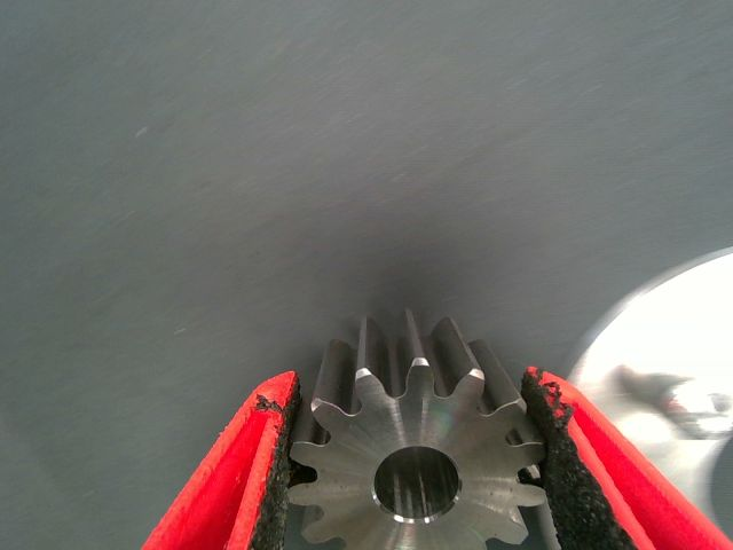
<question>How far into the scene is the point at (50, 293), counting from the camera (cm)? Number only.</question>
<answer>14</answer>
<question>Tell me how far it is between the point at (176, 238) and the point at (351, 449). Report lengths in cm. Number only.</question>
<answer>9</answer>
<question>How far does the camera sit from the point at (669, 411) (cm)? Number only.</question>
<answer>12</answer>
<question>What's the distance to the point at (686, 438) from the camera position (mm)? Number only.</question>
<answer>124</answer>
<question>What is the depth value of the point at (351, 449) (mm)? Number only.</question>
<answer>78</answer>
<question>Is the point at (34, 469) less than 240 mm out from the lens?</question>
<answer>yes</answer>
